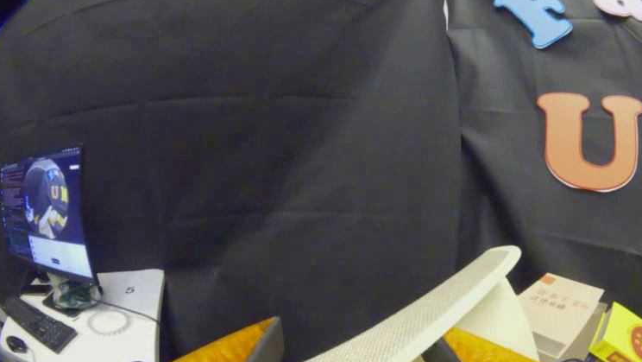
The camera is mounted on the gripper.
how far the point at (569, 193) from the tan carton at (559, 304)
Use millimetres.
402 millimetres.

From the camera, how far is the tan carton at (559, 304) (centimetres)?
33.6 centimetres.

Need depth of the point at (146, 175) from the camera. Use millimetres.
656 millimetres.

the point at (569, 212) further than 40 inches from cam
No.

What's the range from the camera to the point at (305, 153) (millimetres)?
788 millimetres.

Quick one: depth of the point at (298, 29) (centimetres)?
68.1 centimetres.

